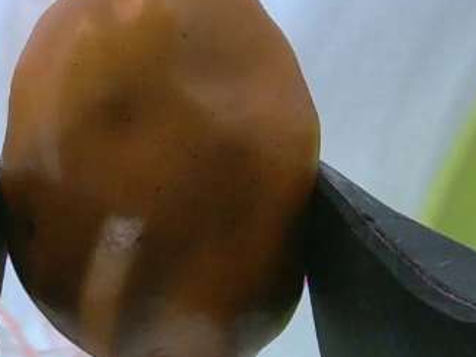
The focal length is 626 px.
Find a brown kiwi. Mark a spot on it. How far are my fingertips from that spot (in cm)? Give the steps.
Where the fingertips would meet: pixel (156, 174), depth ~ 14.9 cm
Brown kiwi: pixel (160, 160), depth ~ 11.0 cm
Forward = object depth - fingertip depth = 11.0 - 14.9 = -3.9 cm
Right of the fingertips ~ 0.1 cm
Down from the fingertips ~ -0.7 cm
Straight-line distance = sqrt(forward**2 + right**2 + down**2) = sqrt((-3.9)**2 + 0.1**2 + (-0.7)**2) = 4.0 cm
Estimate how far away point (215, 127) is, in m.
0.110
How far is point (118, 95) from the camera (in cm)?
11.0
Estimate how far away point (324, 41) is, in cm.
48.5
